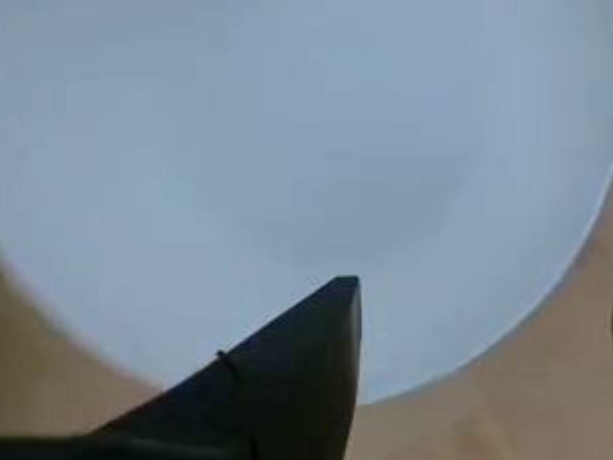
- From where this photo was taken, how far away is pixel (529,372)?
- Roughly 21 cm.
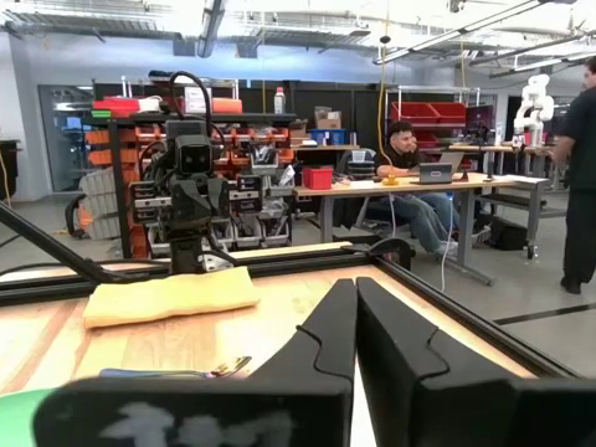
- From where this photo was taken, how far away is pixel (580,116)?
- Roughly 241 cm.
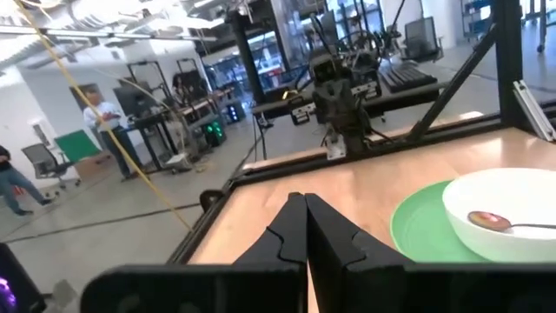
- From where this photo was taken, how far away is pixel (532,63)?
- Roughly 353 cm.
